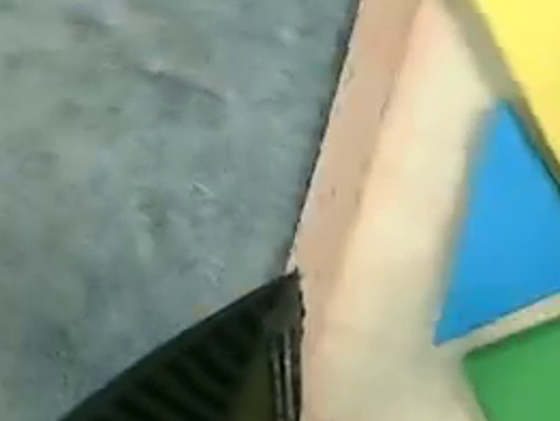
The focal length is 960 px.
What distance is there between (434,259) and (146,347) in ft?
0.223

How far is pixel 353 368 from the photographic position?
0.197 meters

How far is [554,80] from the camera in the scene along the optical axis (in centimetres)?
16.0

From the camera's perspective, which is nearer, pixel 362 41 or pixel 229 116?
pixel 362 41

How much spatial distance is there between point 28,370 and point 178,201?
0.058 metres

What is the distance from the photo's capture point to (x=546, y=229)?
0.168 meters

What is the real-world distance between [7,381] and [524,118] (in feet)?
0.437

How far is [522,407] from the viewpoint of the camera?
17.9 cm

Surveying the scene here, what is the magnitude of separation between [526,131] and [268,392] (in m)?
0.073

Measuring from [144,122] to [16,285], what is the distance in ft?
0.168

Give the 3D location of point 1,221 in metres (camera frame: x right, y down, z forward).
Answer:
(-0.061, 0.002, 0.216)

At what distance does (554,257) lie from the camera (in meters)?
0.169

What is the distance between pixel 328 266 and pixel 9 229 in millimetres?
75

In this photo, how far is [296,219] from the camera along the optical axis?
0.193 meters

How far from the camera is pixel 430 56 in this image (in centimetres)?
17.3

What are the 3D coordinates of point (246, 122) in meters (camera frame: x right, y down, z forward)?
(-0.007, -0.017, 0.190)

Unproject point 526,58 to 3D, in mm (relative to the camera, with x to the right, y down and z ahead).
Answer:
(42, -26, 160)

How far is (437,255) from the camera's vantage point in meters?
0.185

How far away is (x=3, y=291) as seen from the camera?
221mm
